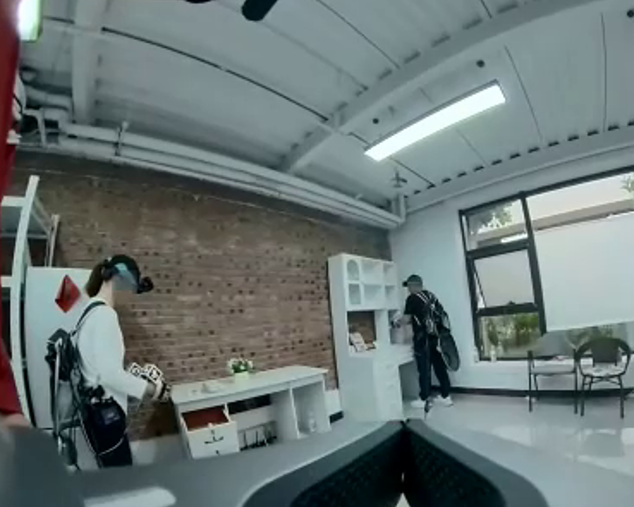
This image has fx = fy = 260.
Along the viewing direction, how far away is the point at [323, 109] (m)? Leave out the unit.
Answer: 2.170
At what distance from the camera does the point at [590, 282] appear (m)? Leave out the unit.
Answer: 1.822
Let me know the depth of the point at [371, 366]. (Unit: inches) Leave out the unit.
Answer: 91.8
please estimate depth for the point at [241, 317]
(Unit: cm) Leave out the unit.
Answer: 245.3
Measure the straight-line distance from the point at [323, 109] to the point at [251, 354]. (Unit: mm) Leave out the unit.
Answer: 2256
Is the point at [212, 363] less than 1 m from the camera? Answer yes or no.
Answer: no
